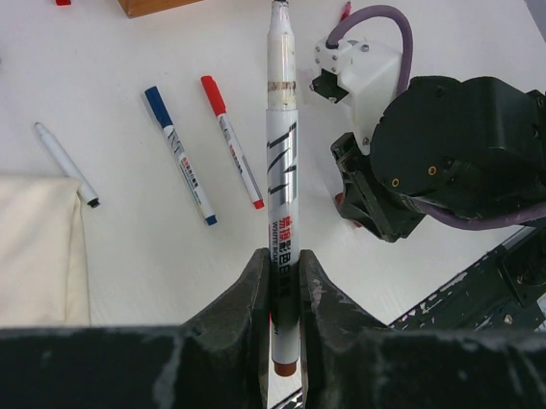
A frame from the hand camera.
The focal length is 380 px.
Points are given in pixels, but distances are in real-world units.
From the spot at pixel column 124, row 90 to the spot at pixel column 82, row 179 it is 9 centimetres.
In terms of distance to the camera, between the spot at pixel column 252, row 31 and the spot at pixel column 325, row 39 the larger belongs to the spot at pixel column 252, row 31.
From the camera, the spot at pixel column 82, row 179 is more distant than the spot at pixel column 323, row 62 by 6 centimetres.
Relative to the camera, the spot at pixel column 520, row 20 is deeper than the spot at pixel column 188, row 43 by 20 centimetres.
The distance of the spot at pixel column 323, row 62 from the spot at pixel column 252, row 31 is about 18 centimetres.
